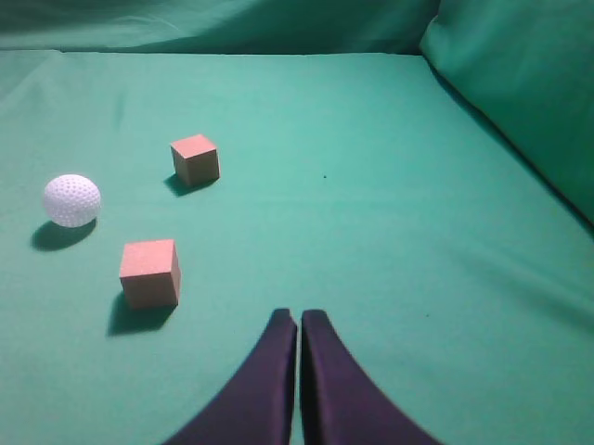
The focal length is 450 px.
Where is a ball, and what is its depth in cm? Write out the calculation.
Location: (71, 198)
Edges: (72, 174), (72, 227)
Span in pixels = 227 - 174 = 53 px
Real span ≈ 3.9 cm
Distance from the camera = focal length · real span / span in pixels = 450 · 3.9 / 53 = 33.1 cm
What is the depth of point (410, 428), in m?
0.067
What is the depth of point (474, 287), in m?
0.296
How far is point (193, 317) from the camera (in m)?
0.281
